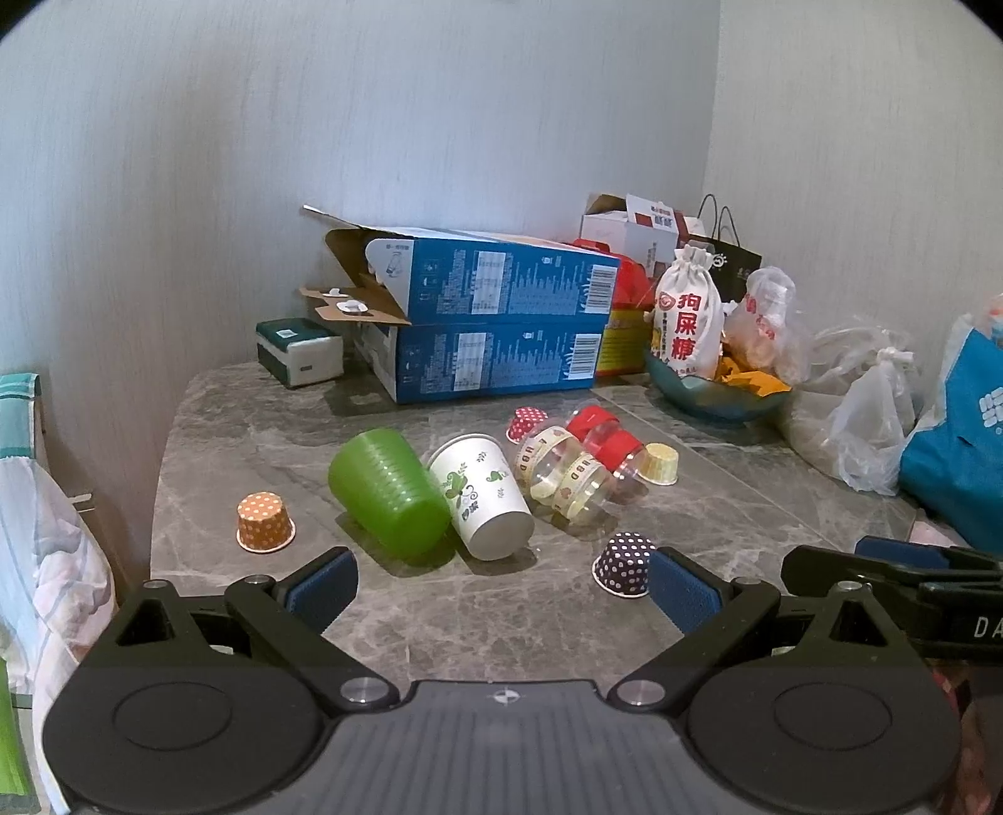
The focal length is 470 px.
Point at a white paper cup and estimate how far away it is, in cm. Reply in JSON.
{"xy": [493, 519], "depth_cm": 31.0}
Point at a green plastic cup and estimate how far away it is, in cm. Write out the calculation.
Position in the image: (377, 476)
Opposite edges: (349, 441), (430, 548)
Size in the image = sqrt((430 - 349)^2 + (548 - 441)^2) = 134 px
Physical size: about 9.8 cm
Depth = focal length * physical size / size in the image = 470 * 9.8 / 134 = 34.4 cm
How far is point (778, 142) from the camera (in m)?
0.754
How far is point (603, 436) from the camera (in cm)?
42.1
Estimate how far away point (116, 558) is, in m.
0.626
